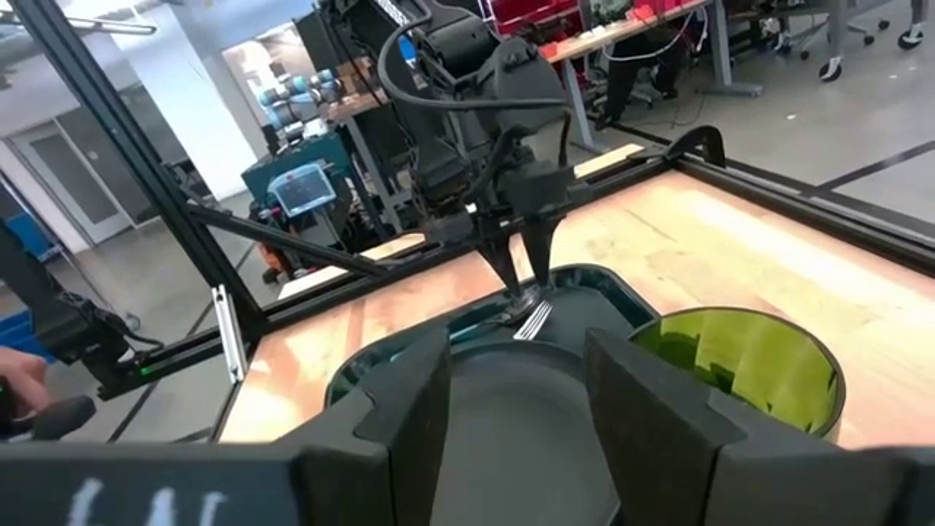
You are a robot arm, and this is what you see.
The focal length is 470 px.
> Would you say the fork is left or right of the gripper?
right
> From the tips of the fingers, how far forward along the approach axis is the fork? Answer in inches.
14.0
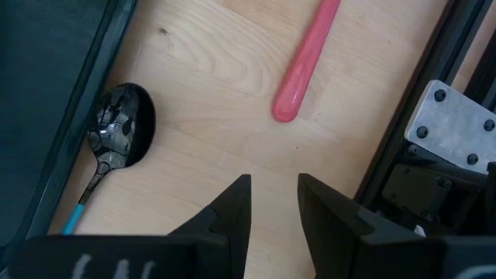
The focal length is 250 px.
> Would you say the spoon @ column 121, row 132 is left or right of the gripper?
left
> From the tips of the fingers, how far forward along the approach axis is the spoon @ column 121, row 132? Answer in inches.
2.2
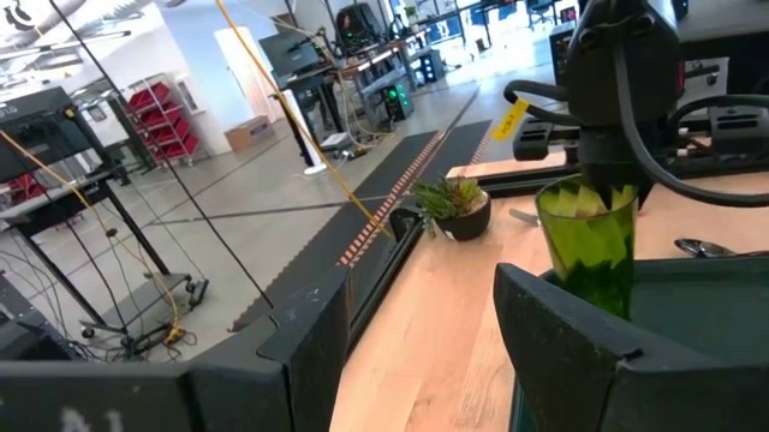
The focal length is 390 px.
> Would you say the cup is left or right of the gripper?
right
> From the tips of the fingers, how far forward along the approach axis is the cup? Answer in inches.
10.1
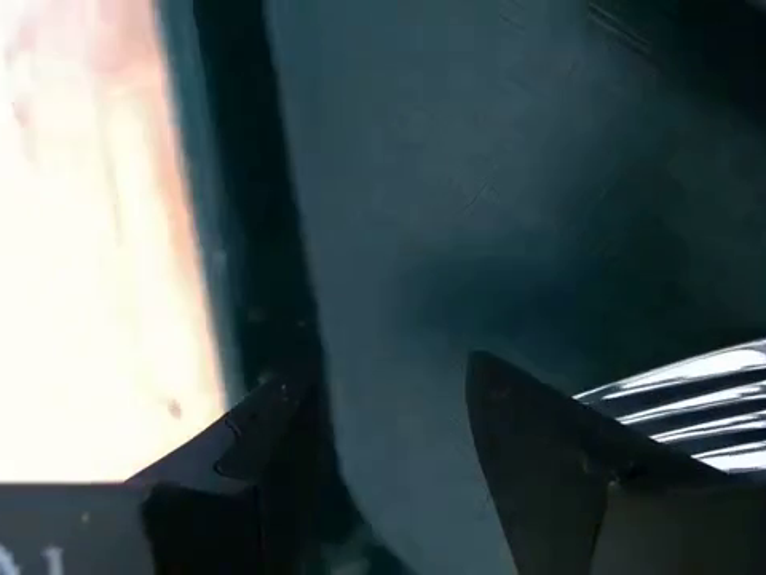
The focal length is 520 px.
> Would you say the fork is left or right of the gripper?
right
